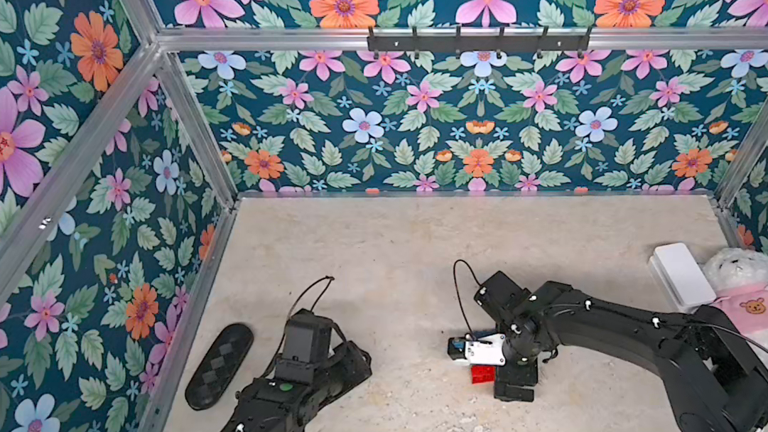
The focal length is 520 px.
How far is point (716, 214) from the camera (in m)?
1.21
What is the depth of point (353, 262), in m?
1.11
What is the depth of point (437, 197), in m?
1.22
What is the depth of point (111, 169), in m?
0.87
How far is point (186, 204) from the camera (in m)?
1.10
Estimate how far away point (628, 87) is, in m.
1.05
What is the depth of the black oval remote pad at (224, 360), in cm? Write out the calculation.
Edges: (202, 396), (246, 324)
Real size ≈ 14.3 cm
Size in the image = √((246 − 202)² + (396 − 324)²) = 84 px
Distance from the camera = focal length × real size ÷ size in the image = 520 × 14.3 ÷ 84 = 88.5 cm
